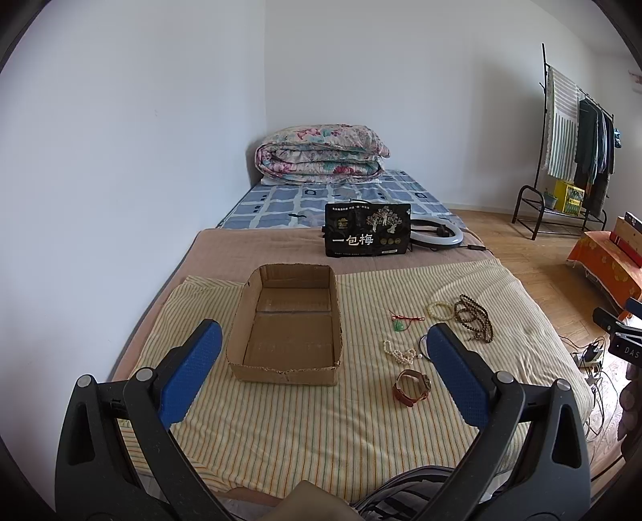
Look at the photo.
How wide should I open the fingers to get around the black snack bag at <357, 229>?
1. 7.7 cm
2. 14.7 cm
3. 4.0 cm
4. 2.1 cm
2.

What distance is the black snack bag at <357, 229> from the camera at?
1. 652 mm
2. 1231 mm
1.

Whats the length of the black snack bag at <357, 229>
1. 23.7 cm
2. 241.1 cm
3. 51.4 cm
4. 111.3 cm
1.

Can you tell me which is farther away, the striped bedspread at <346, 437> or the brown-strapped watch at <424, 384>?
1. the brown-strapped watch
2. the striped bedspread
1.

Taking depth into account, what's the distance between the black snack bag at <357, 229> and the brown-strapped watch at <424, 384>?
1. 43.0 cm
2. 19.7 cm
1.

